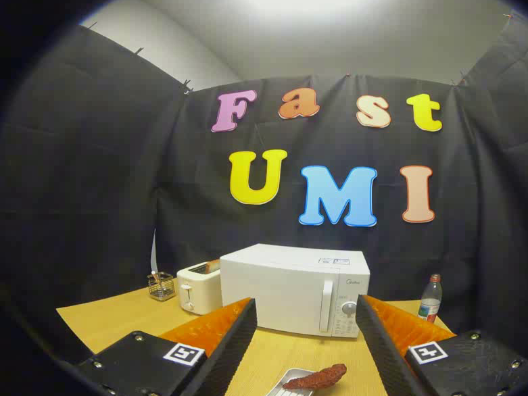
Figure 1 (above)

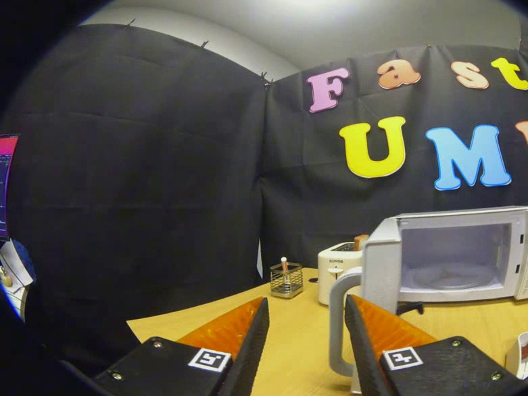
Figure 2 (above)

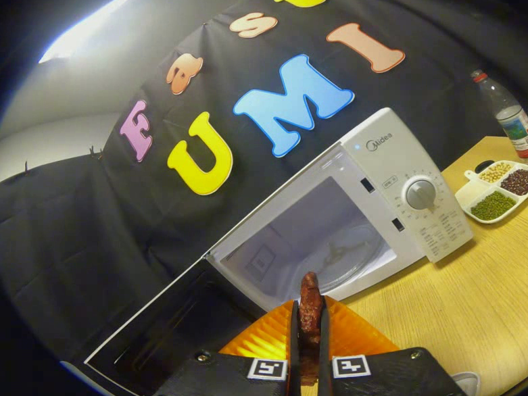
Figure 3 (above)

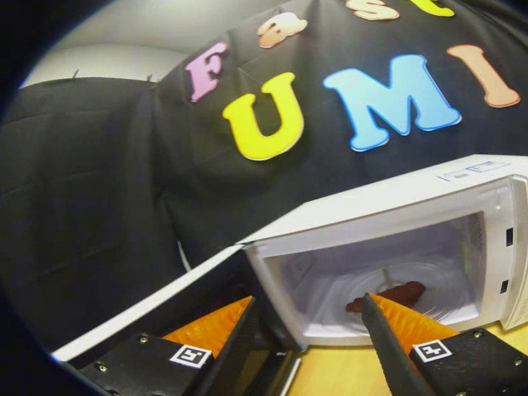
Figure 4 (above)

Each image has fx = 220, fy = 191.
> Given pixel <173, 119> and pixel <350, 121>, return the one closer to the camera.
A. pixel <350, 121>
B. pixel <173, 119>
A
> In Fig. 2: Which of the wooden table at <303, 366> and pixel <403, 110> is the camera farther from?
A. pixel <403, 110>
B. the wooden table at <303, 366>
A
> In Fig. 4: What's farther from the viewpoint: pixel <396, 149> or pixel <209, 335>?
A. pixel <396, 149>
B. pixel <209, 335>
A
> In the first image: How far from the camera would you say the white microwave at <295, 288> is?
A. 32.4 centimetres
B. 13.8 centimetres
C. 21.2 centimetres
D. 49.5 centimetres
D
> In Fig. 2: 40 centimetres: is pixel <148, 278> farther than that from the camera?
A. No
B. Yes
B
